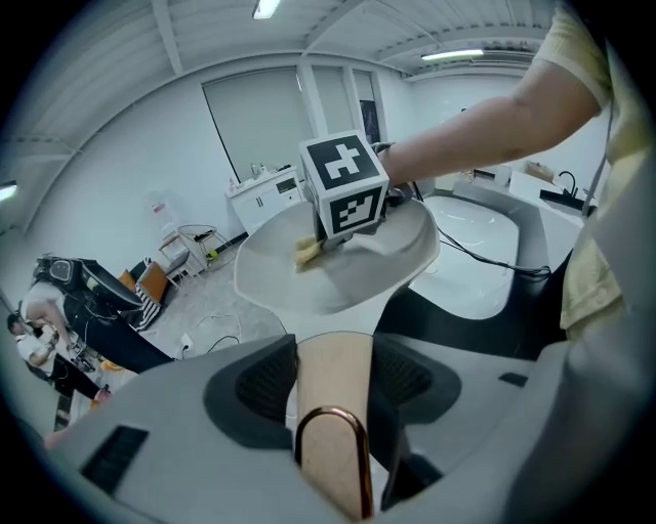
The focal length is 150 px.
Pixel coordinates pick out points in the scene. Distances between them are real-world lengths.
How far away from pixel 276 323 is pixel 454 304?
1199 millimetres

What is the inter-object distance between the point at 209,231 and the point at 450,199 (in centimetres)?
261.2

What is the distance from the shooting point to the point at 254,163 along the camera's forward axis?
2.123 m

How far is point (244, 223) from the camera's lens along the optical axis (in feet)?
6.350

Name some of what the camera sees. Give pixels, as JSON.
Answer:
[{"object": "scrubber", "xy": [305, 251]}, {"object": "pan", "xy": [349, 277]}]

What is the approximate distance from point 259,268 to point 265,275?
0.056 feet

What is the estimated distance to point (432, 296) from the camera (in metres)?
0.226

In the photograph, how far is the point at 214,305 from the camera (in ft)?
4.607

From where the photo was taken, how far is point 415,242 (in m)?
0.197

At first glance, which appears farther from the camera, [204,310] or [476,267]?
[204,310]

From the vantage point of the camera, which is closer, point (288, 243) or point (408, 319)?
point (408, 319)

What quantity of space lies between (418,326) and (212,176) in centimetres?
281.4

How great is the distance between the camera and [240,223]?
234.0 cm

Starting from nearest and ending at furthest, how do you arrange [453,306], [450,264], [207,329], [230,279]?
[453,306] < [450,264] < [207,329] < [230,279]

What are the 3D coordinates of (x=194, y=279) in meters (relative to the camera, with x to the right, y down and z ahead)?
(-2.090, 0.304, 1.888)

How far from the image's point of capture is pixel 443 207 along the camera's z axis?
416mm

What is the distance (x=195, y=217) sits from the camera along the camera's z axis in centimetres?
186.4

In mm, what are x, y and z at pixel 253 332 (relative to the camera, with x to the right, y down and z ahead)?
(-624, 579, 1095)
